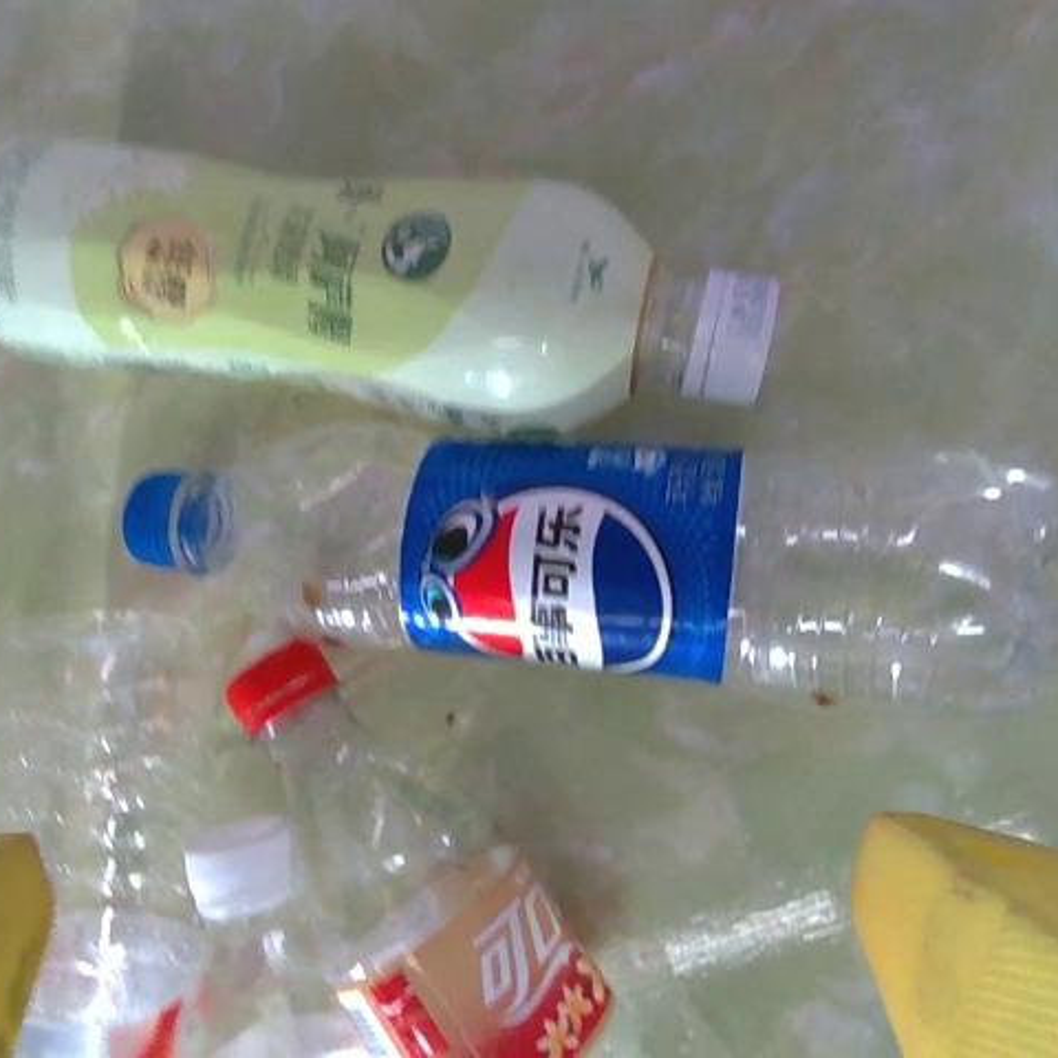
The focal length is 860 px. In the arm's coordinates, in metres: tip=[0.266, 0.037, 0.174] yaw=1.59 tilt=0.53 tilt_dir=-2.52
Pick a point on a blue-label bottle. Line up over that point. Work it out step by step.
Blue-label bottle: at (605, 563)
Where the gripper would land: (599, 681)
Gap right in the image ≈ 0.004 m
Gap up in the image ≈ 0.028 m
Image right, in the arm's axes = (cos(yaw), sin(yaw)) = (cos(1.59), sin(1.59)) = (-0.019, 1.000)
Image up, in the arm's axes = (-sin(yaw), cos(yaw)) = (-1.000, -0.019)
Move = gap right × image right + gap up × image up = 0.004 × (-0.019, 1.000) + 0.028 × (-1.000, -0.019) = (-0.028, 0.003) m
New position = tip + move = (0.266, 0.037) + (-0.028, 0.003) = (0.238, 0.040) m
Distance to move = √((-0.028)² + 0.003²) = 0.028 m
Lined up to begin with (within 0.02 m)? 0.028 ≥ 0.02, so no
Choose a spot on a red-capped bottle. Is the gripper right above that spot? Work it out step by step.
Red-capped bottle: at (428, 882)
Where the gripper would land: (599, 681)
Gap right in the image ≈ -0.047 m
Gap up in the image ≈ -0.057 m
Image right, in the arm's axes = (cos(yaw), sin(yaw)) = (cos(1.59), sin(1.59)) = (-0.019, 1.000)
Image up, in the arm's axes = (-sin(yaw), cos(yaw)) = (-1.000, -0.019)
Move = gap right × image right + gap up × image up = -0.047 × (-0.019, 1.000) + (-0.057) × (-1.000, -0.019) = (0.058, -0.046) m
New position = tip + move = (0.266, 0.037) + (0.058, -0.046) = (0.324, -0.009) m
Distance to move = √(0.058² + (-0.046)²) = 0.074 m
Lined up (within 0.02 m)? 0.074 ≥ 0.02, so no
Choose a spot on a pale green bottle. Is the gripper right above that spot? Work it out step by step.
Pale green bottle: at (318, 287)
Where the gripper would land: (599, 681)
Gap right in the image ≈ -0.062 m
Gap up in the image ≈ 0.095 m
Image right, in the arm's axes = (cos(yaw), sin(yaw)) = (cos(1.59), sin(1.59)) = (-0.019, 1.000)
Image up, in the arm's axes = (-sin(yaw), cos(yaw)) = (-1.000, -0.019)
Move = gap right × image right + gap up × image up = -0.062 × (-0.019, 1.000) + 0.095 × (-1.000, -0.019) = (-0.094, -0.064) m
New position = tip + move = (0.266, 0.037) + (-0.094, -0.064) = (0.172, -0.027) m
Distance to move = √((-0.094)² + (-0.064)²) = 0.114 m
Lined up (within 0.02 m)? 0.114 ≥ 0.02, so no
